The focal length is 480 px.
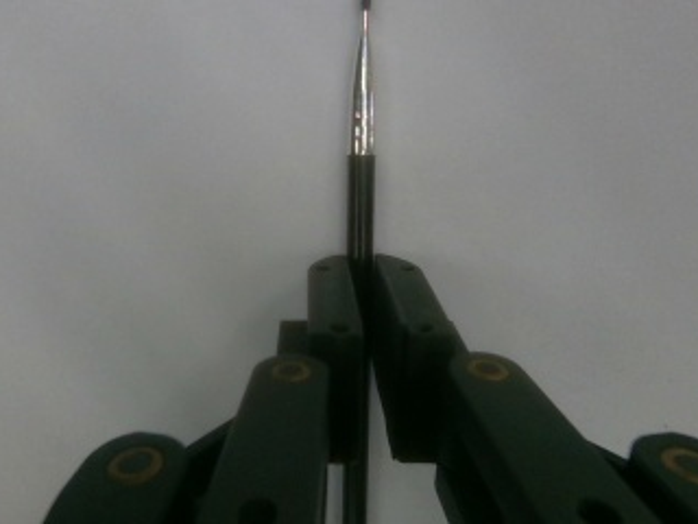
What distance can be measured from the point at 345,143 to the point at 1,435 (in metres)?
0.111

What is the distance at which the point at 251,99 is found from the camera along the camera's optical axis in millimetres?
105

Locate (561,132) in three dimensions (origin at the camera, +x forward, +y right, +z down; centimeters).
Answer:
(10.9, 4.7, -2.9)

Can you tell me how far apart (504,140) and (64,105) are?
0.100 meters

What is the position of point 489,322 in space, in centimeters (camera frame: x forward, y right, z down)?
(11.2, 3.2, 1.4)

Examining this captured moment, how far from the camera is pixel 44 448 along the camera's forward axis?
4.43 inches

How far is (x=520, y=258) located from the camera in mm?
111

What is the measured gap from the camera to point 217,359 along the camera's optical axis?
11.2 cm

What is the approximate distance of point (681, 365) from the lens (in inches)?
4.52

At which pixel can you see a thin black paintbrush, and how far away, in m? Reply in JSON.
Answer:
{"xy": [360, 164], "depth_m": 0.106}

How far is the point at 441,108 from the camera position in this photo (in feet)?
0.352

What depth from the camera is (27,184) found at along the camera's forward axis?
10.5cm

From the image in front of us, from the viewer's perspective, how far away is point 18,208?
4.16 inches

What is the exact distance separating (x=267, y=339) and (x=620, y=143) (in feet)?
0.300

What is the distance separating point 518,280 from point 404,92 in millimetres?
50
